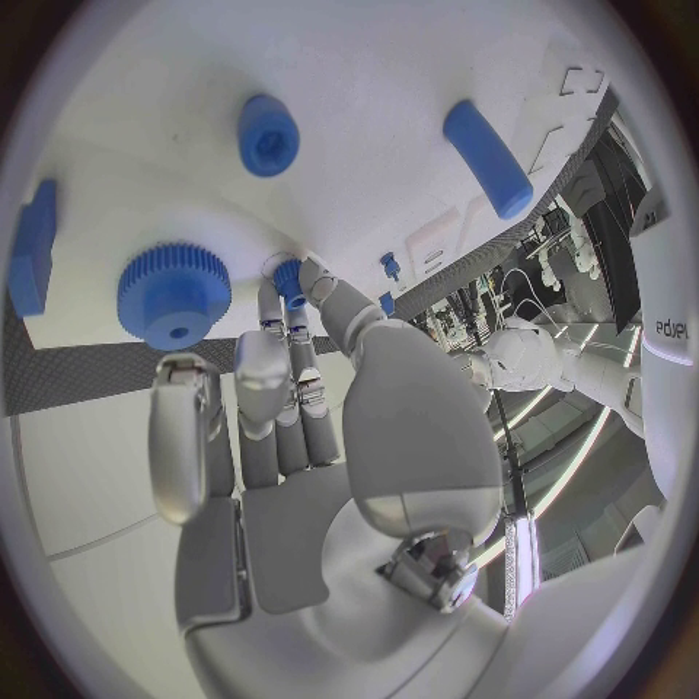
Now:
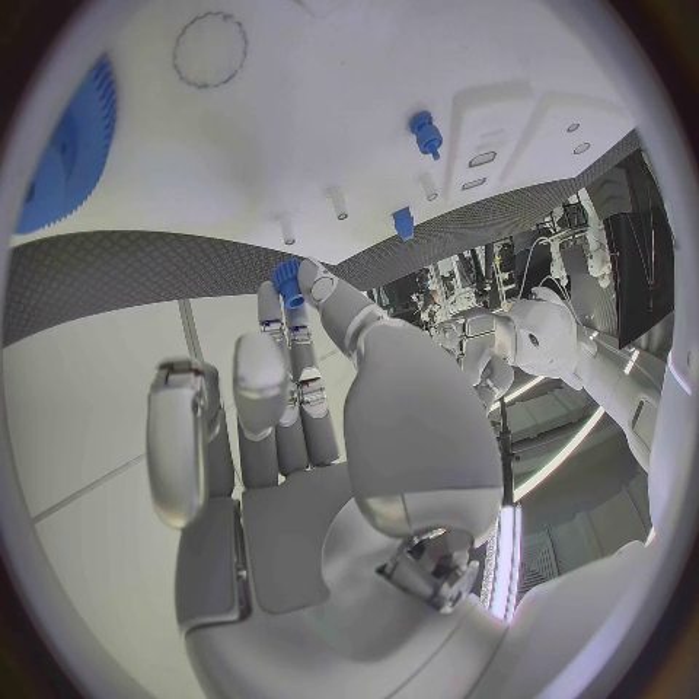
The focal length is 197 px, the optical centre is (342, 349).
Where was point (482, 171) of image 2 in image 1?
[437, 260]
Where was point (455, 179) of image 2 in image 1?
[418, 271]
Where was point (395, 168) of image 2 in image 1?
[374, 282]
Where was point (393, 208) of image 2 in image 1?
[378, 298]
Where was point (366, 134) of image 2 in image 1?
[353, 277]
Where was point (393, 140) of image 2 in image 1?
[370, 273]
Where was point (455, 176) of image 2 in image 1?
[417, 270]
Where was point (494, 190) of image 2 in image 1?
[454, 260]
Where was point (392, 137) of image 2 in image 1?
[369, 272]
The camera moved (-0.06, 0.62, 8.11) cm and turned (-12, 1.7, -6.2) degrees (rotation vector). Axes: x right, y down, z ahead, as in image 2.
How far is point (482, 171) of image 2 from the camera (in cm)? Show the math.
In image 1: (437, 260)
Lens distortion: too large to triangulate
Estimated depth ~ 12.1 cm
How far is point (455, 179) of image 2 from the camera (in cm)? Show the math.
In image 1: (418, 271)
Lens distortion: too large to triangulate
Estimated depth ~ 13.4 cm
